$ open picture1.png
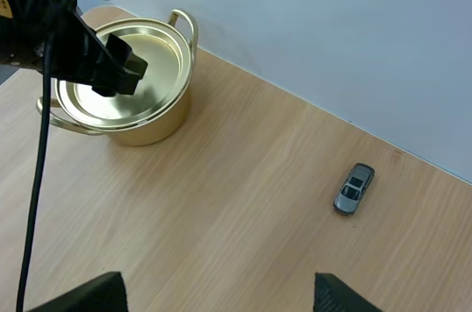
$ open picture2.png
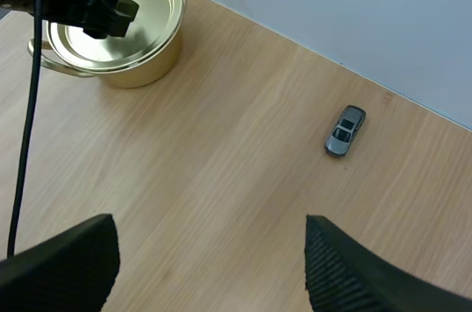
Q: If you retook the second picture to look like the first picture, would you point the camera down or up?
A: up
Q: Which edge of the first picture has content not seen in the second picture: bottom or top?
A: top
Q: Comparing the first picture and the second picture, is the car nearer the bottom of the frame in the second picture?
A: no
